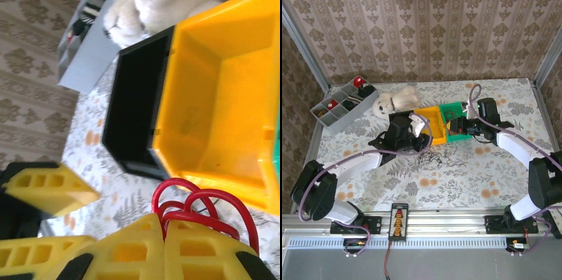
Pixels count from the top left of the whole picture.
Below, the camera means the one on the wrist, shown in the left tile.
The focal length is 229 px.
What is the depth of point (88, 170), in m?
0.514
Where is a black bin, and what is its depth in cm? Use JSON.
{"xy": [136, 111], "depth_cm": 35.3}
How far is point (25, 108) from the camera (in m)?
0.647
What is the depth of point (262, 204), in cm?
18.7
